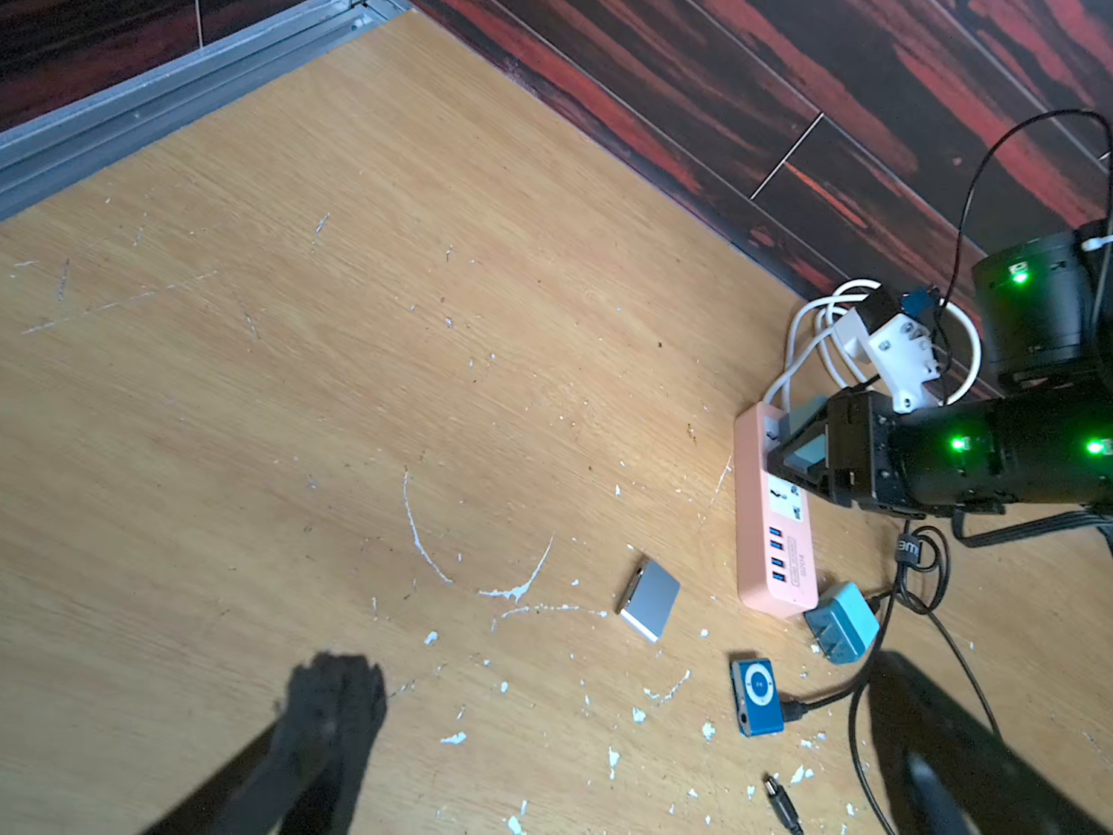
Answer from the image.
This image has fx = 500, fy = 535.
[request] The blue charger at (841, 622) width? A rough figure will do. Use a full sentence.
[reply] The physical width of the blue charger at (841, 622) comes out to 2 inches.
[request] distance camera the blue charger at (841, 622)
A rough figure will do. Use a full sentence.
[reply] Seen from the camera, the blue charger at (841, 622) lies at a depth of 14 inches.
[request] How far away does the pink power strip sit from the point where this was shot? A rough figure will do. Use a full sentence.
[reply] Relative to the camera, the pink power strip sits at a depth of 15 inches.
